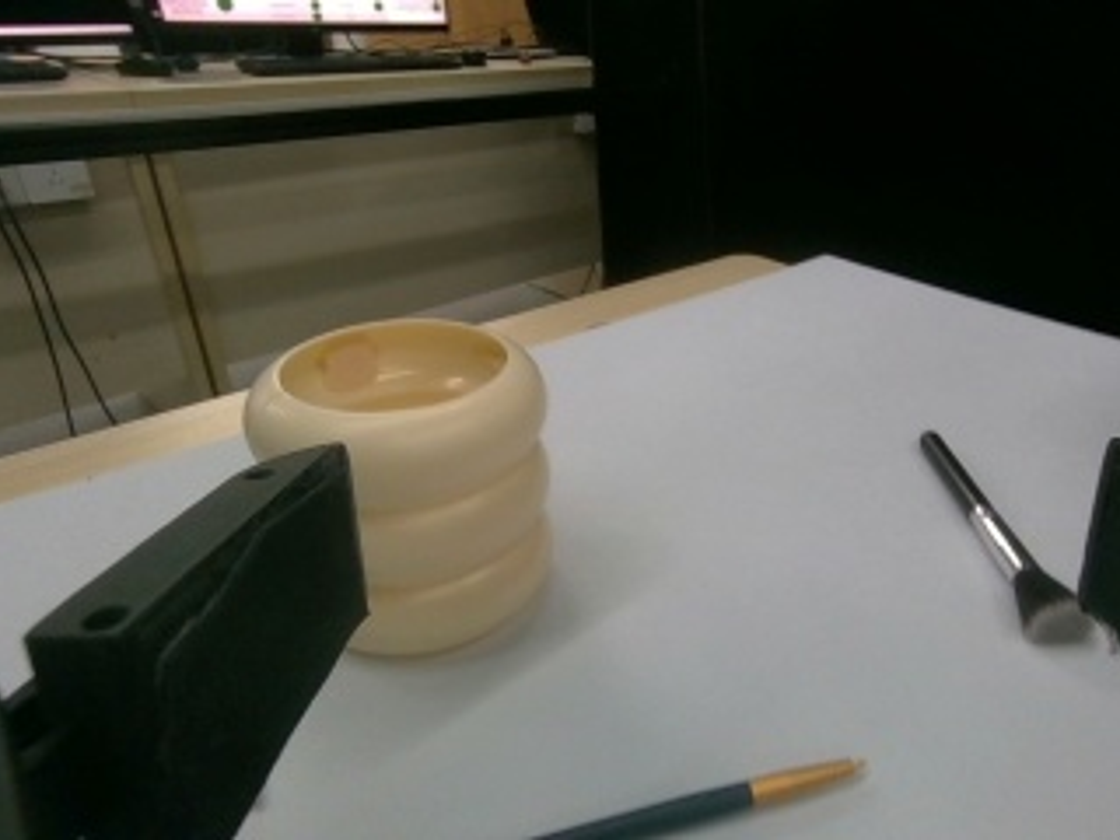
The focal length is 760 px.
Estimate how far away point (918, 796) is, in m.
0.233
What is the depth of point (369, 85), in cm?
143.0
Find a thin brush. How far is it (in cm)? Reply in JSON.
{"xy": [698, 803], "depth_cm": 22.4}
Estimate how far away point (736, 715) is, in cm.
25.8
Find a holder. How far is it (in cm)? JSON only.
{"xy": [400, 484], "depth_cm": 23.6}
